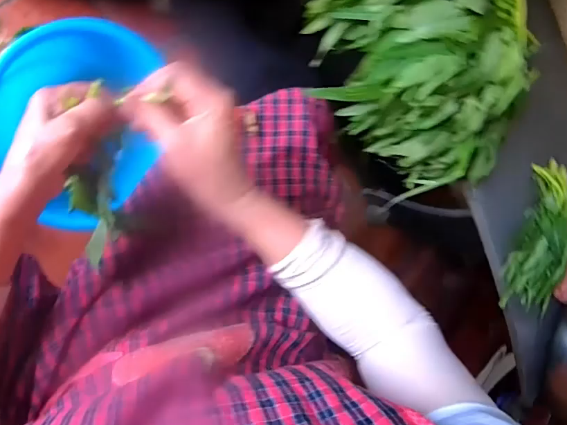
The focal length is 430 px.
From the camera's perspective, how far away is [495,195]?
0.513m

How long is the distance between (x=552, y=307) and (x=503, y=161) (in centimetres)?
34.4

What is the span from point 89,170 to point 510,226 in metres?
0.529

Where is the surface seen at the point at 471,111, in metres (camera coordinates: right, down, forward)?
(0.186, -0.089, 0.378)

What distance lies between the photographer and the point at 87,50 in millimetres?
501

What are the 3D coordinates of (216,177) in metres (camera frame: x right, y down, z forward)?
(-0.049, -0.025, 0.307)

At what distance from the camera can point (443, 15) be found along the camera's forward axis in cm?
34.0

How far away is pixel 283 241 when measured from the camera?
0.344 m

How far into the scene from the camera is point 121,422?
223 mm

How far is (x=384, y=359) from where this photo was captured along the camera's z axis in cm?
34.8

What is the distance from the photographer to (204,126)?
298mm

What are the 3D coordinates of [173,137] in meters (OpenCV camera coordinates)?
(-0.080, -0.054, 0.301)

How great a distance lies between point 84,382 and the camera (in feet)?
1.038

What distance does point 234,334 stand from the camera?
0.342 m
